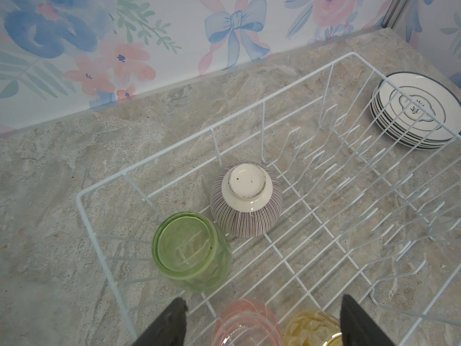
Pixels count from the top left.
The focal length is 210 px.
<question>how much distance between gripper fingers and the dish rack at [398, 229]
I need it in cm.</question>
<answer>About 34.9 centimetres.</answer>
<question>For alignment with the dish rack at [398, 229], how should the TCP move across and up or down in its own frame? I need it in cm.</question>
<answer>23.9 centimetres right, 12.5 centimetres down.</answer>
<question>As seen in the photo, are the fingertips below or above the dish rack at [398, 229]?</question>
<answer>Below.</answer>
